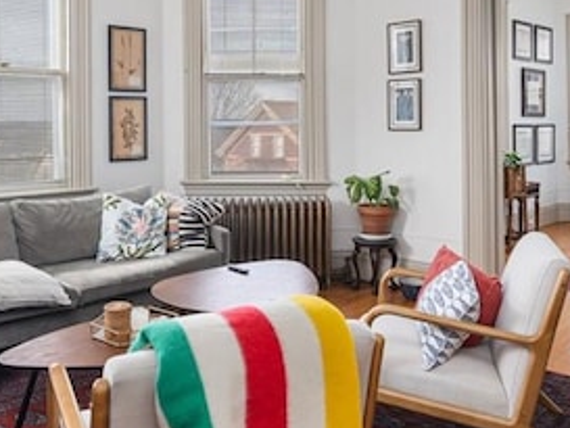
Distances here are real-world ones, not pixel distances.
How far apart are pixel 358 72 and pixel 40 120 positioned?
246 centimetres

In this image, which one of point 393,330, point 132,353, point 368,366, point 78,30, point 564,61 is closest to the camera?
point 132,353

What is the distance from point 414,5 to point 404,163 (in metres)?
1.19

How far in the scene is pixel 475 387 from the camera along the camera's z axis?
2.49 m

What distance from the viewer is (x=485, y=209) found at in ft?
16.0

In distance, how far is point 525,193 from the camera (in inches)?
265

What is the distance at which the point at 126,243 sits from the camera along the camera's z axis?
165 inches

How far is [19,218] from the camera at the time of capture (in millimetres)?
4059

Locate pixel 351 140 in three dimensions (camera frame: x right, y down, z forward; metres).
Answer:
(0.52, -0.60, 5.45)

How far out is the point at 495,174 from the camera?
193 inches

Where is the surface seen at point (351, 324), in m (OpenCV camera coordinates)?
(0.15, 0.25, 1.67)

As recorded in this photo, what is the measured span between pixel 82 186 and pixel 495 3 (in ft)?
10.5

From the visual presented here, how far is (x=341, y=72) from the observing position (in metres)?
5.34

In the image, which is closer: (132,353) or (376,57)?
(132,353)

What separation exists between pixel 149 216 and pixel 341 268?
1808 millimetres

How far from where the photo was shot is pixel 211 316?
57.7 inches

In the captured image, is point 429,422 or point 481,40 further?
point 481,40

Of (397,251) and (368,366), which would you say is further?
(397,251)

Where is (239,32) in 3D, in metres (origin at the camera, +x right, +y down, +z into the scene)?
(-0.37, -1.44, 5.21)

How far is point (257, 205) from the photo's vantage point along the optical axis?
5.07 metres

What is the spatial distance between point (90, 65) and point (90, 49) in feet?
0.39

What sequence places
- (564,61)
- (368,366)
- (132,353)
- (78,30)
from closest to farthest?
(132,353), (368,366), (78,30), (564,61)

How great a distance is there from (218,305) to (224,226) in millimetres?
2024
